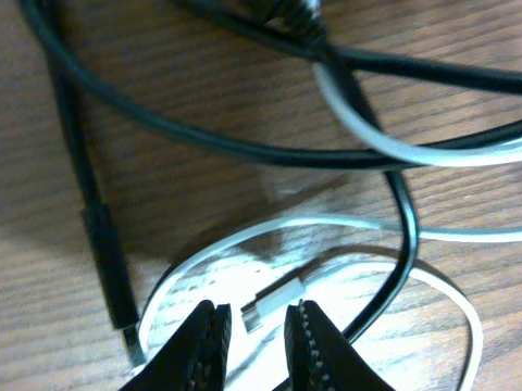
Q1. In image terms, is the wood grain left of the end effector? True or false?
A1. true

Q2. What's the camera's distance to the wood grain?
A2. 0.110 meters

